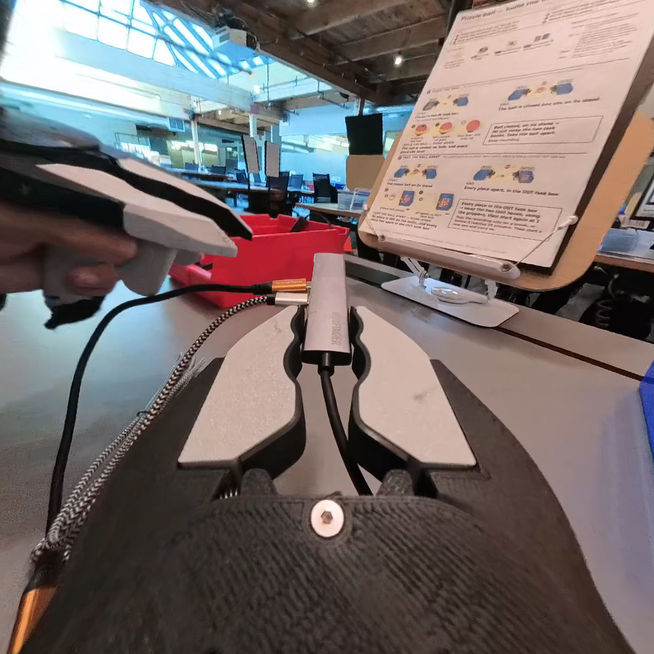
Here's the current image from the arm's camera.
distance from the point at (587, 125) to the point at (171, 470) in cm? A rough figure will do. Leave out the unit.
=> 54
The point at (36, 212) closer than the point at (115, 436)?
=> Yes
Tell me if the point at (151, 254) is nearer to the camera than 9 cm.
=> No
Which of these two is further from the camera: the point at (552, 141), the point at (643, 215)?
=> point at (643, 215)
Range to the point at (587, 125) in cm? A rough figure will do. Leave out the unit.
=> 35
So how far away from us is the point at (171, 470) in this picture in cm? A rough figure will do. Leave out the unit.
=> 6
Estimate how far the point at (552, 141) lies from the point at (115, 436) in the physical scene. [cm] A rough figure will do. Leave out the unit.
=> 58
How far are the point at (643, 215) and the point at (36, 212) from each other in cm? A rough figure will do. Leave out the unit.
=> 282
